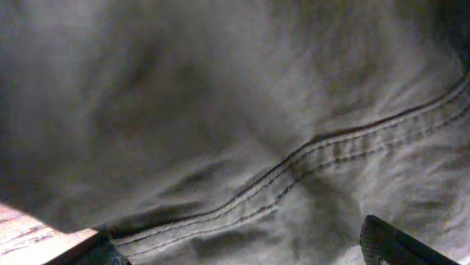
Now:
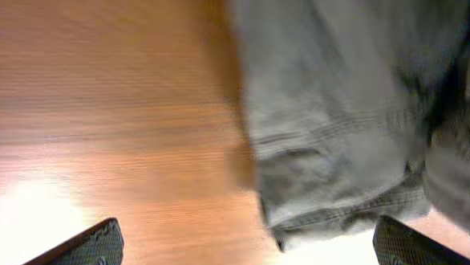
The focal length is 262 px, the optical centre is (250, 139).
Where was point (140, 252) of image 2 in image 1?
out of view
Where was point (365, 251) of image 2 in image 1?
out of view
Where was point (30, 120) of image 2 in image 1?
out of view
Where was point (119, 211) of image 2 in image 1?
out of view
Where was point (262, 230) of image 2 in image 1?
out of view
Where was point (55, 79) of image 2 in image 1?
out of view
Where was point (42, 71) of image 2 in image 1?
out of view
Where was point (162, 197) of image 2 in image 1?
out of view
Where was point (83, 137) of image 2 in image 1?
out of view
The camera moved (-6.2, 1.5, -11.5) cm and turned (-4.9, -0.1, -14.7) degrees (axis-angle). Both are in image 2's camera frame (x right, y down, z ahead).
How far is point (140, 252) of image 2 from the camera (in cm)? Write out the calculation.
In image 1: out of view, so can't triangulate
Depth: about 23.6 cm
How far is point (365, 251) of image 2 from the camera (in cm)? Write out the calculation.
In image 1: out of view, so can't triangulate
Depth: about 30.5 cm
